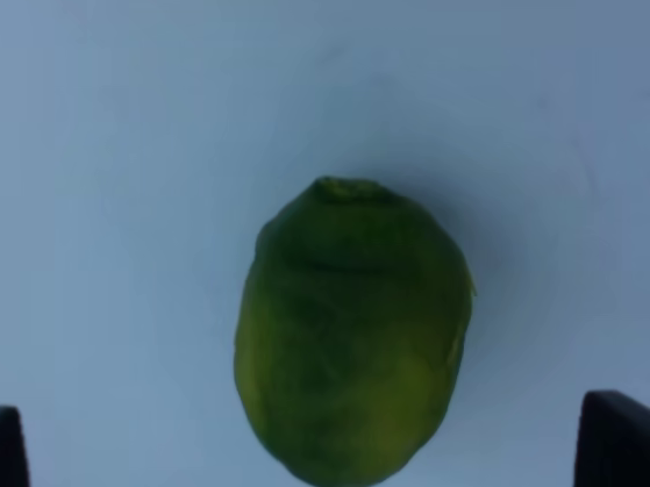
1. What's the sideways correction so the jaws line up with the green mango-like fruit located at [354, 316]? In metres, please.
right 0.014 metres
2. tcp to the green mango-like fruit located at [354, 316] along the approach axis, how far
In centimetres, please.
~4.8 centimetres
